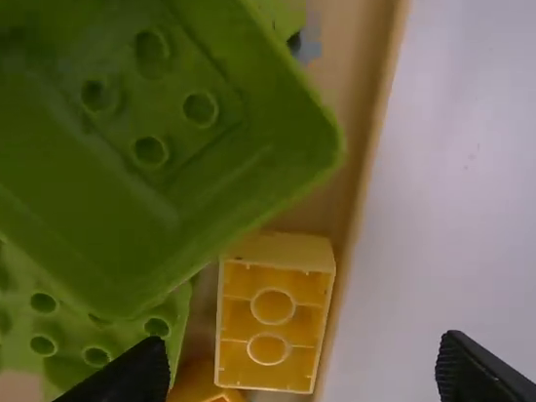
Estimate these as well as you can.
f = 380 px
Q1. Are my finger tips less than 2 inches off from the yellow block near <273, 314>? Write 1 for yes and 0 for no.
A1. 1

